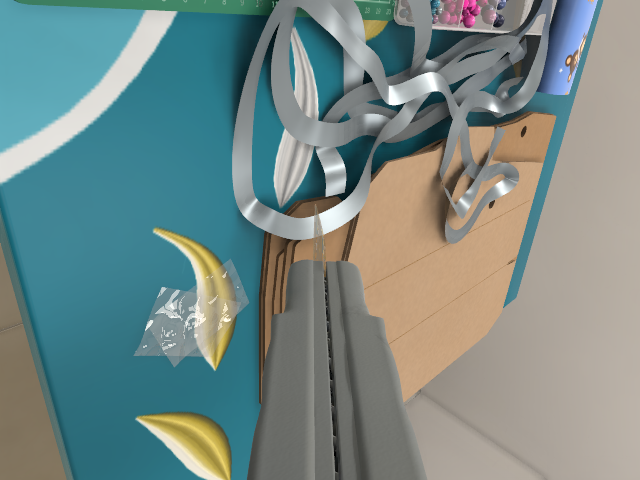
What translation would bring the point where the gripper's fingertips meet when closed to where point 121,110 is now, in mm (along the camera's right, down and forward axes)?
(-87, -71, 48)

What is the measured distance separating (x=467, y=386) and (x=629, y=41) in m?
1.435

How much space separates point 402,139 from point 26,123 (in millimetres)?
250

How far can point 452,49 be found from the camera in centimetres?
34.9

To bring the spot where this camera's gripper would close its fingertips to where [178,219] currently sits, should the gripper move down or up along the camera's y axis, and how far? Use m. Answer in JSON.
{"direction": "up", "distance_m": 0.025}

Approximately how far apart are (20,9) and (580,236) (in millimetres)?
1732

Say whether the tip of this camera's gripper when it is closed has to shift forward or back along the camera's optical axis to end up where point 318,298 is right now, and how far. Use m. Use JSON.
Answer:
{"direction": "back", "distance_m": 0.029}

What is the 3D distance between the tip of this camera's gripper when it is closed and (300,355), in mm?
59

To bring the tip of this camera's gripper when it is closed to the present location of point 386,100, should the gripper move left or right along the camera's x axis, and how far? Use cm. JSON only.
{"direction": "right", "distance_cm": 4.3}

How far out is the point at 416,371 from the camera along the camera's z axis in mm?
512

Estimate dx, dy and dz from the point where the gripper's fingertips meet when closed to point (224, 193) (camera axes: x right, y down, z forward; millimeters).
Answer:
(-53, -40, 104)

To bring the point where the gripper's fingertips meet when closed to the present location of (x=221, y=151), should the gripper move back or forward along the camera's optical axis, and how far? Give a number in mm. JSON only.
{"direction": "forward", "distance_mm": 93}

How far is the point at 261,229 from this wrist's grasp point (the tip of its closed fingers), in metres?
0.141

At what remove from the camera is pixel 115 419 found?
278mm

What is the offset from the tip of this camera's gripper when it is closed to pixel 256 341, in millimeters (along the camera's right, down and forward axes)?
(-45, 55, 172)

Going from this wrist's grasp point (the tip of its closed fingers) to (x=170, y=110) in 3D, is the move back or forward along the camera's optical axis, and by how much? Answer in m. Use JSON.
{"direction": "forward", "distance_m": 0.064}

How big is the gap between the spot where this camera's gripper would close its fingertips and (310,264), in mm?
12

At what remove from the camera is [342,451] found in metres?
0.085

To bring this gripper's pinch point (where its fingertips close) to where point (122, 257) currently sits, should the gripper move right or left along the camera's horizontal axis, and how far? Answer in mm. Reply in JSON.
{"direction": "left", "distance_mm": 98}

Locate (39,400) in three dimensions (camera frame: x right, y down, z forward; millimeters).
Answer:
(-607, 347, 1074)
